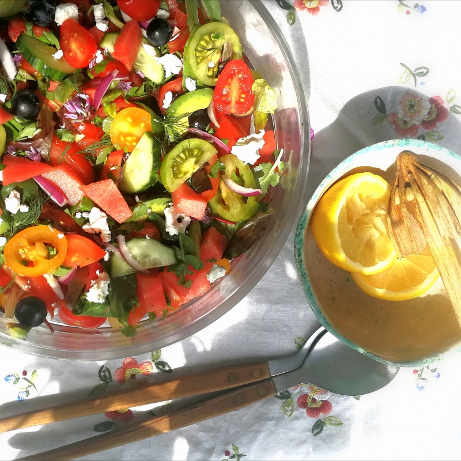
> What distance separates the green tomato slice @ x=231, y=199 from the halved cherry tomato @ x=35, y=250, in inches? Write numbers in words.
Five inches
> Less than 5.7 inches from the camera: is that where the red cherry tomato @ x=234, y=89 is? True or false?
False
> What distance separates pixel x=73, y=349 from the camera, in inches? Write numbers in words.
Fourteen inches
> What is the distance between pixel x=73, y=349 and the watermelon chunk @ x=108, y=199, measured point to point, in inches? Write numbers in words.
Four inches
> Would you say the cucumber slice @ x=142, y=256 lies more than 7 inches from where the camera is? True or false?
True
